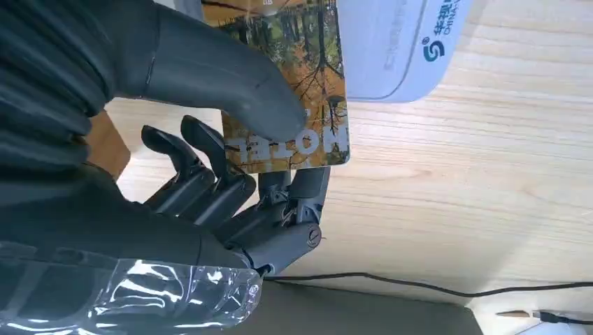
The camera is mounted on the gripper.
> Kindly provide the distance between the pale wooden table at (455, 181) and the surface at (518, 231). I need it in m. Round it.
I get 0.11 metres.
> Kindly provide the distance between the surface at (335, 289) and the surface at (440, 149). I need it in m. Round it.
I get 0.26 metres.
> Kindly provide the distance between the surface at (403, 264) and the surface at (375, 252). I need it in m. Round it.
I get 0.05 metres.
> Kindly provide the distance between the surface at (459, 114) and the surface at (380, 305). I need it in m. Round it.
I get 0.29 metres.
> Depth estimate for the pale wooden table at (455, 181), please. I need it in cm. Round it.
I'd say 26 centimetres.
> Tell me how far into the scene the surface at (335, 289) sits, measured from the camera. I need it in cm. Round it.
Depth: 42 centimetres.
